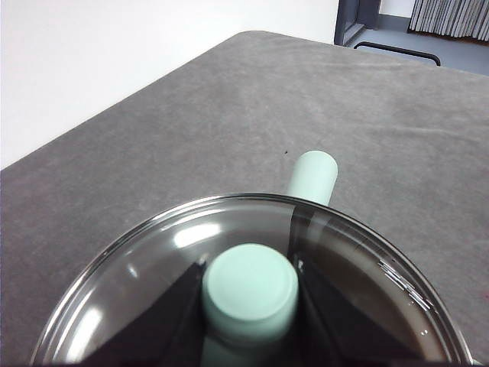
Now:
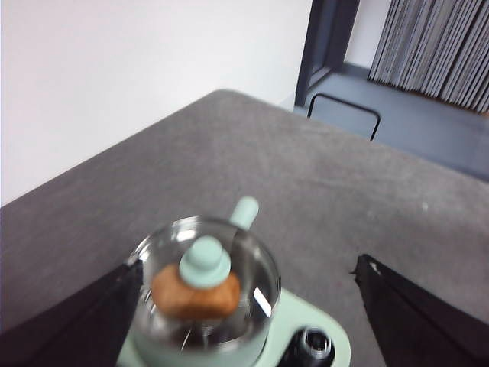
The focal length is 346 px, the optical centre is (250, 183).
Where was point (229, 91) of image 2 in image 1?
[256, 32]
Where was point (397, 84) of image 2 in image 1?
[444, 32]
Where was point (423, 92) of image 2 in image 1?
[476, 37]
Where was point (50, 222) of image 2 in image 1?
[8, 222]
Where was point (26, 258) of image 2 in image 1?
out of view
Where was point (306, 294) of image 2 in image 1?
hidden
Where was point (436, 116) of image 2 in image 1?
out of view
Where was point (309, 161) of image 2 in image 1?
[382, 105]
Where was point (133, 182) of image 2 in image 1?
[131, 155]
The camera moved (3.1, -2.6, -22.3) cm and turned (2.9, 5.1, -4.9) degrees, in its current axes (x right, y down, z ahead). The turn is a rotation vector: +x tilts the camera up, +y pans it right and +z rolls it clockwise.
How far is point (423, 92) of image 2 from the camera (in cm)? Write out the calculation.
Match in image 1: (476, 37)
Lens distortion: small
Without the rotation = (476, 37) rotated by (-2.9, -5.1, 4.9) degrees = (441, 81)
Shift in x = 441 - 423 = 18 px
Pixels from centre = 441 - 250 = 191 px
Depth = (focal length * move right - pixels from centre * move ahead) / shift = (346 * 3.1 - 191 * (-22.3)) / 18 = (1072.6 - (-4259.3)) / 18 = 5331.9 / 18 = 296.2 cm
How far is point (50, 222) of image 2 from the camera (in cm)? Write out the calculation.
Match in image 1: (8, 222)
Lens distortion: small
Without the rotation = (8, 222) rotated by (-2.9, -5.1, 4.9) degrees = (-46, 219)
Shift in x = -46 - 50 = -96 px
Pixels from centre = -46 - 250 = -296 px
Depth = (focal length * move right - pixels from centre * move ahead) / shift = (346 * 3.1 - (-296) * (-22.3)) / (-96) = (1072.6 - 6600.8) / (-96) = -5528.2 / (-96) = 57.6 cm
